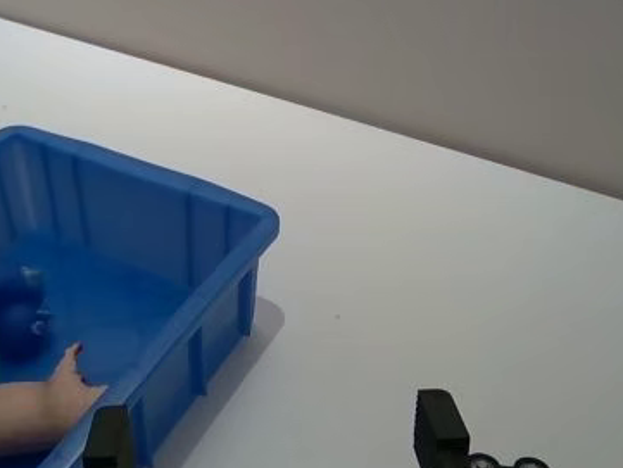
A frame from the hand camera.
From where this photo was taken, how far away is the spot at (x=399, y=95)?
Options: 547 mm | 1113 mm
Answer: 547 mm
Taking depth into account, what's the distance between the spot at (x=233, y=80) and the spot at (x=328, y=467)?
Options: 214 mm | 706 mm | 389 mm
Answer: 389 mm
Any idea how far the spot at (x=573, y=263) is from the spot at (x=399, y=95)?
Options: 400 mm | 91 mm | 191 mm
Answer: 191 mm
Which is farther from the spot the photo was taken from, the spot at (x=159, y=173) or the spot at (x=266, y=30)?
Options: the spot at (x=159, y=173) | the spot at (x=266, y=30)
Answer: the spot at (x=266, y=30)
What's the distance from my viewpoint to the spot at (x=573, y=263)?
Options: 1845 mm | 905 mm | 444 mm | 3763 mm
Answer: 444 mm
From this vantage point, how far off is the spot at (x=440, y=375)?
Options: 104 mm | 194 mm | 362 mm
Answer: 362 mm
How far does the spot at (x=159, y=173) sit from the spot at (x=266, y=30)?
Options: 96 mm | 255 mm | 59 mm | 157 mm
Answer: 255 mm
